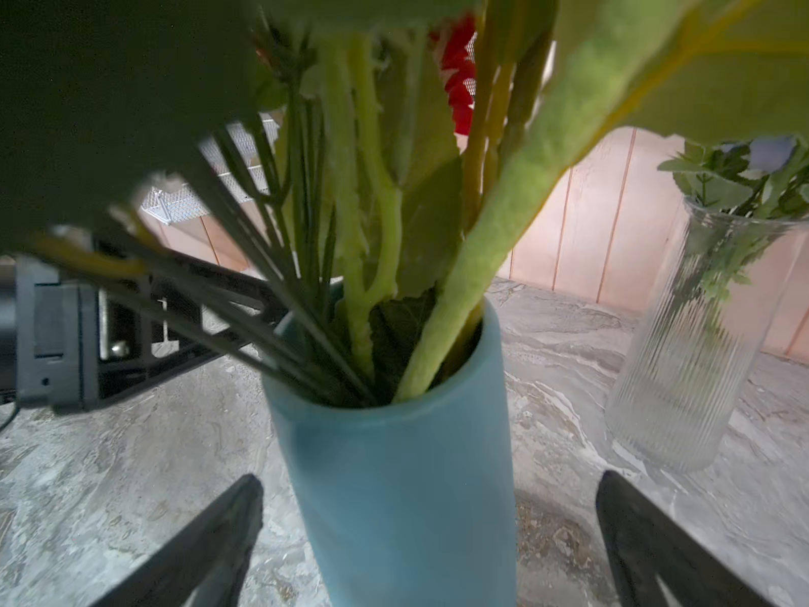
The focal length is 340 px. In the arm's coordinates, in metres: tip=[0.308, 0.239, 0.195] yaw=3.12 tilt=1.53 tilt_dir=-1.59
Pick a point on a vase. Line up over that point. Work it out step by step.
Vase: at (724, 272)
Spot straight below the gripper: (422, 491)
Gap right in the picture ≈ 0.195 m
Gap up in the picture ≈ 0.140 m
Picture right, in the arm's axes = (cos(yaw), sin(yaw)) = (cos(3.12), sin(3.12)) = (-1.000, 0.022)
Picture up, in the arm's axes = (-sin(yaw), cos(yaw)) = (-0.022, -1.000)
Move = gap right × picture right + gap up × picture up = 0.195 × (-1.000, 0.022) + 0.140 × (-0.022, -1.000) = (-0.198, -0.136) m
Goal = tip + move = (0.308, 0.239) + (-0.198, -0.136) = (0.110, 0.103) m
Length of the move = √((-0.198)² + (-0.136)²) = 0.240 m
Lined up before the move (within 0.02 m)? 0.240 ≥ 0.02, so no
